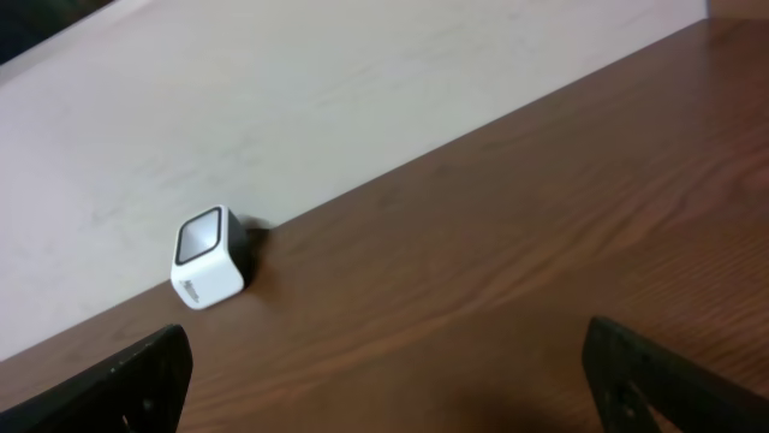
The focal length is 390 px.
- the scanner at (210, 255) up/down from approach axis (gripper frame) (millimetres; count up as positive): -177
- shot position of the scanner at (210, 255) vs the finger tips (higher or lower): higher
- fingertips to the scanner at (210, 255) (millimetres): 446
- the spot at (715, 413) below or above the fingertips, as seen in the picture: below
